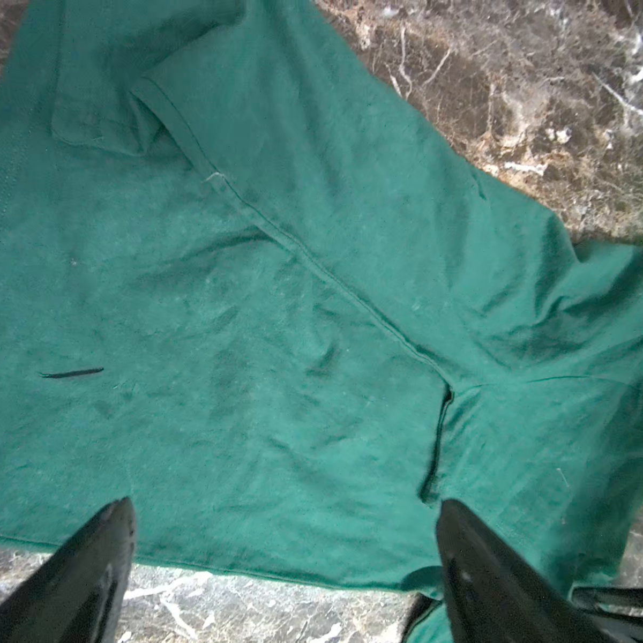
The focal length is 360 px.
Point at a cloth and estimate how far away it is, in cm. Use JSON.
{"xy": [358, 338], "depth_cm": 26.5}
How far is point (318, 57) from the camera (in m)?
0.232
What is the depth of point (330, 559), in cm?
27.1
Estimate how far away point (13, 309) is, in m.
0.206
